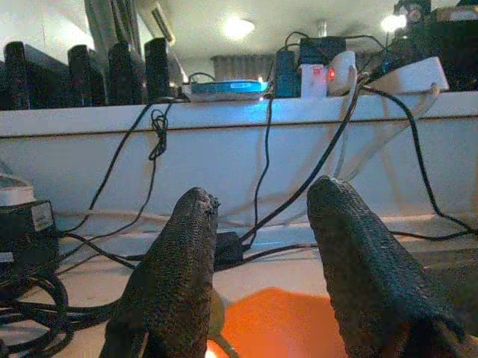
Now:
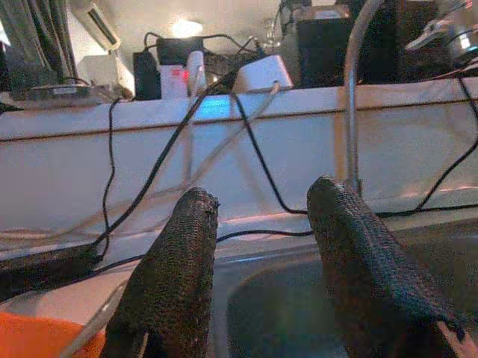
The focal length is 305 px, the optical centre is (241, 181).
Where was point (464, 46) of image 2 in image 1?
out of view
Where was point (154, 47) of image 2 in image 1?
[296, 46]
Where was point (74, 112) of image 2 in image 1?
[236, 106]
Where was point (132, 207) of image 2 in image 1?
[294, 200]
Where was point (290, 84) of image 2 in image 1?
[446, 87]
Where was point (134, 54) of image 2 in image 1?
[277, 52]
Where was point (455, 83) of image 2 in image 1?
out of view
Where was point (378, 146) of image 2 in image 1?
out of view
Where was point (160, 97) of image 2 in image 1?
[299, 95]
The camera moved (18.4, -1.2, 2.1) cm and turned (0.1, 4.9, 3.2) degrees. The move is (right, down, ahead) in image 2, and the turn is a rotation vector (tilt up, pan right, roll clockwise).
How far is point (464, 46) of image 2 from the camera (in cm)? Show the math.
In image 1: out of view, so can't triangulate
Estimated depth ~ 26.9 cm
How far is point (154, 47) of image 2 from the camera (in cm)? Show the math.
In image 1: (296, 46)
Lens distortion: small
Corrected for the turn = (296, 46) rotated by (-0.1, -4.9, -3.2) degrees = (262, 46)
Parallax in x = 262 - 154 = 108 px
Pixels from centre = 262 - 241 = 21 px
Depth = (focal length * move right - pixels from centre * move ahead) / parallax = (305 * 18.4 - 21 * 2.1) / 108 = (5612 - 44.1) / 108 = 5567.9 / 108 = 51.6 cm
